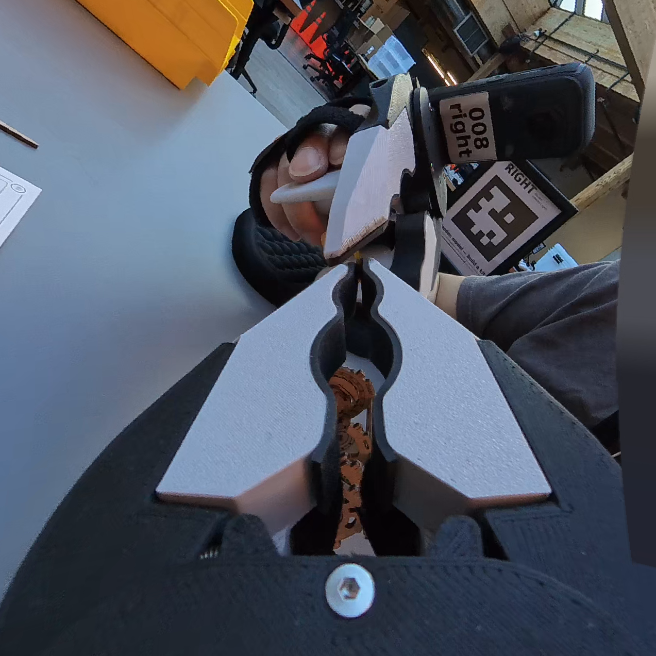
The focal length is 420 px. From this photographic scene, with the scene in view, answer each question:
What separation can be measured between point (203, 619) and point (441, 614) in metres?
0.027

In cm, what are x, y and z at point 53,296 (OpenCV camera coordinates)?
(-13.2, -1.7, 21.7)

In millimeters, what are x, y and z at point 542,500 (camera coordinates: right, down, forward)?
(34, 26, 63)

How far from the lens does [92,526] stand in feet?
0.218

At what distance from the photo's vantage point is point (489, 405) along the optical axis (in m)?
0.078

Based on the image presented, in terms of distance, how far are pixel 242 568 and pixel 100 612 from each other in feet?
0.053

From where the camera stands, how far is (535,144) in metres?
0.211

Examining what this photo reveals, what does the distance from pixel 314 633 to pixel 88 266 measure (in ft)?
0.788

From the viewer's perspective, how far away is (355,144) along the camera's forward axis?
0.508 ft

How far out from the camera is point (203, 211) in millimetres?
360

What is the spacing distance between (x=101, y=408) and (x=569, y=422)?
0.635 feet

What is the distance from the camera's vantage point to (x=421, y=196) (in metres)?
0.218

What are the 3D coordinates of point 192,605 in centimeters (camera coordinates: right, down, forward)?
(-1.5, 3.2, 5.3)

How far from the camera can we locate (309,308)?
0.108m

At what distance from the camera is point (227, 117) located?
0.528 m

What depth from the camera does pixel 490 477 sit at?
0.066 m

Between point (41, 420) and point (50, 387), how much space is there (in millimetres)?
16
